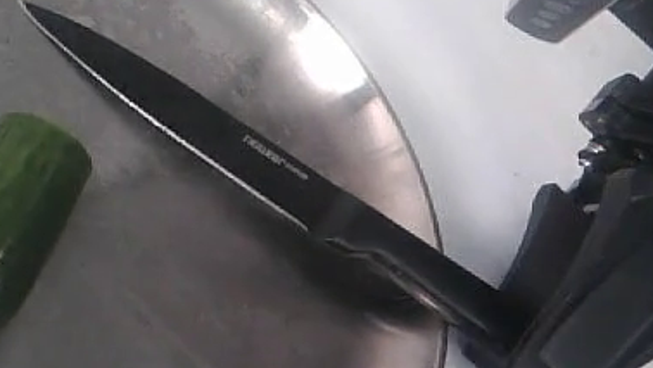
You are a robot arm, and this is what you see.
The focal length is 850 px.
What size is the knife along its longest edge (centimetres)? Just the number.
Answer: 18.2
